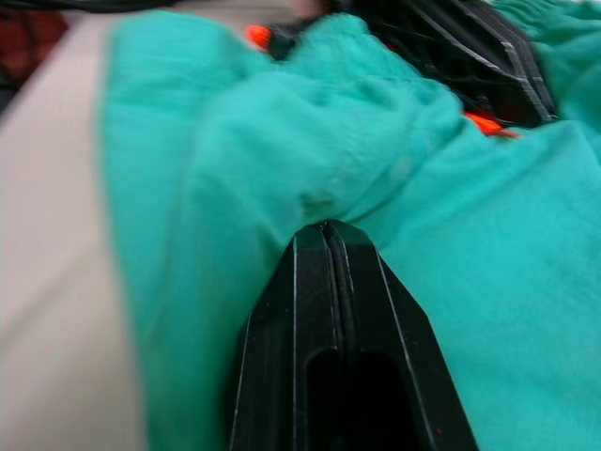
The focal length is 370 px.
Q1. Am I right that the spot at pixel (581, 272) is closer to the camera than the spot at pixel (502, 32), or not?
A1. Yes

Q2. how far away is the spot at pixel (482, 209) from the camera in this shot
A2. Approximately 10.0 cm.

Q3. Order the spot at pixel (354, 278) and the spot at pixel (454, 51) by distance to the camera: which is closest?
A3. The spot at pixel (354, 278).

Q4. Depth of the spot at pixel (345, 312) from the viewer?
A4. It's about 6.0 cm away.

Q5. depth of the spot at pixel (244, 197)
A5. Somewhere near 7.8 cm.

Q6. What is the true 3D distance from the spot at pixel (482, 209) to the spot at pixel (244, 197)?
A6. ~6.5 cm

